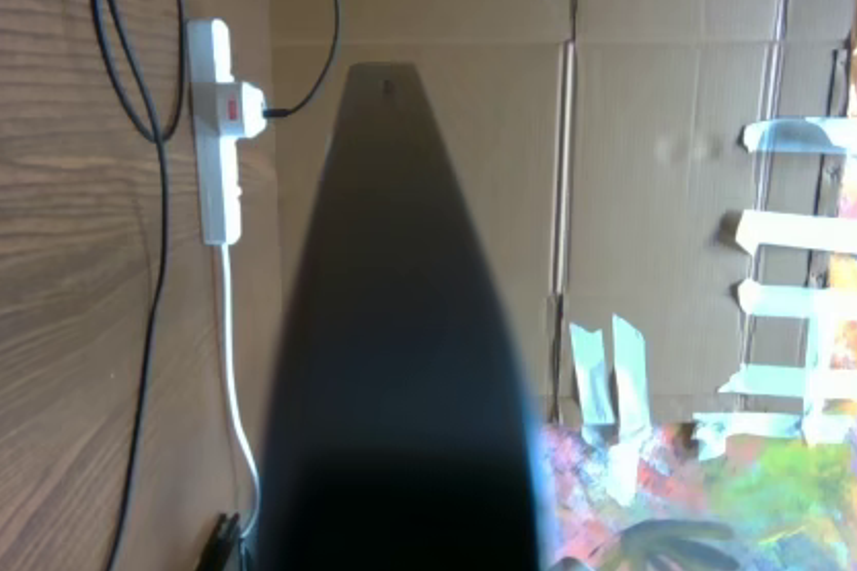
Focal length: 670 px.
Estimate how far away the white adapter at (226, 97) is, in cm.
62.0
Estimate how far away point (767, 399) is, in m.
1.09
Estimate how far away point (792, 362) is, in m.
1.08
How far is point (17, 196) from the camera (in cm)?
32.9
